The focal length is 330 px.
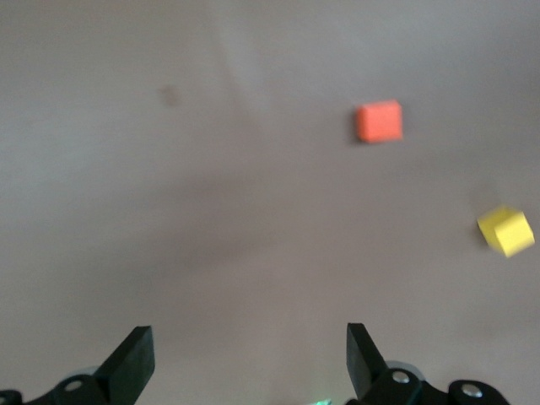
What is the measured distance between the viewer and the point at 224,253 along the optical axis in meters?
0.567

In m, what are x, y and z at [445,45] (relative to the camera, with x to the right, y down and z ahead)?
(0.257, -0.239, 0.481)

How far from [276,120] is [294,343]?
1.349 ft

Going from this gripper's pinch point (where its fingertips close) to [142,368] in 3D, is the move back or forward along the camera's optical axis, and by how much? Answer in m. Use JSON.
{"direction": "back", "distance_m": 0.027}

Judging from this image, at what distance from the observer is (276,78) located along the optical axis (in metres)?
0.491

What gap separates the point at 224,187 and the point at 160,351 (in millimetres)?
346

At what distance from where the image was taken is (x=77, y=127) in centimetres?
50.8

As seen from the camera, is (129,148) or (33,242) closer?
(129,148)

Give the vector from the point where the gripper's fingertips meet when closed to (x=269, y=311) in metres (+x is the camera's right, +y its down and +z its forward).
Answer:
(0.005, 0.131, 0.434)

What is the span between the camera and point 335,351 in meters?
0.624

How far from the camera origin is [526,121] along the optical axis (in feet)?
1.680

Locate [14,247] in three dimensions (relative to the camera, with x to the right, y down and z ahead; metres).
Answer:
(-0.447, 0.072, 0.561)

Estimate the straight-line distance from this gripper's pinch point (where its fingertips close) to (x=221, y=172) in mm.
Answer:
390

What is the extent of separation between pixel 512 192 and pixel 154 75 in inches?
23.90

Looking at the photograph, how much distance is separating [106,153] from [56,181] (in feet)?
0.331

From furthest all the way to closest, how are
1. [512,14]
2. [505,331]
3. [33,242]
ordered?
[505,331]
[33,242]
[512,14]

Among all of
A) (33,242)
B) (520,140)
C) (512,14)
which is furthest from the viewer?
(33,242)

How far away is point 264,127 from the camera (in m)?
0.511

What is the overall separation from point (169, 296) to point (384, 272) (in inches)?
15.29

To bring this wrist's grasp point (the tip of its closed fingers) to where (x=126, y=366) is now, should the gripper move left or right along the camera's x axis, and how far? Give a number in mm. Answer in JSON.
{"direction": "left", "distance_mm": 45}

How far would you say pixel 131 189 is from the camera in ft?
1.756

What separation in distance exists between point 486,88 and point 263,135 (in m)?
0.350

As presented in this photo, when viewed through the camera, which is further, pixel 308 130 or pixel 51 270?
pixel 51 270

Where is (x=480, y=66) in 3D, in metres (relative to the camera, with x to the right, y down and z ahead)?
(0.314, -0.211, 0.489)

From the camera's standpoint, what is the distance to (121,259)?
1.866 ft

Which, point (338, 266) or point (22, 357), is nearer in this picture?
point (338, 266)

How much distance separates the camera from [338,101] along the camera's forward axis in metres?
0.502
